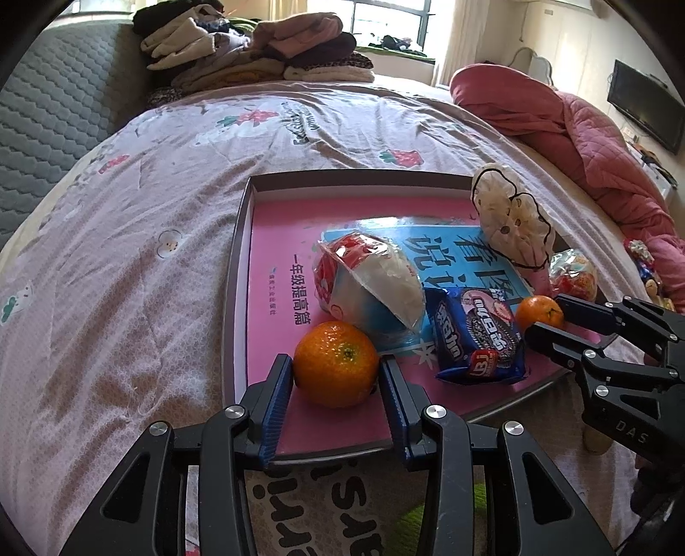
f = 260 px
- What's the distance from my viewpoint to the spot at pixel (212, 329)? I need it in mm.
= 149
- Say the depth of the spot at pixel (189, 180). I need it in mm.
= 250
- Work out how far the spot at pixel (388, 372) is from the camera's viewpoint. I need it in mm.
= 104
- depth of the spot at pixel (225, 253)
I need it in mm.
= 192
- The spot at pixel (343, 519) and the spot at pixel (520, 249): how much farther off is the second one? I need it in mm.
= 99
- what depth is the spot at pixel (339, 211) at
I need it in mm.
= 230
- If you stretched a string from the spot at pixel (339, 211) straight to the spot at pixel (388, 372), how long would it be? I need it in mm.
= 165
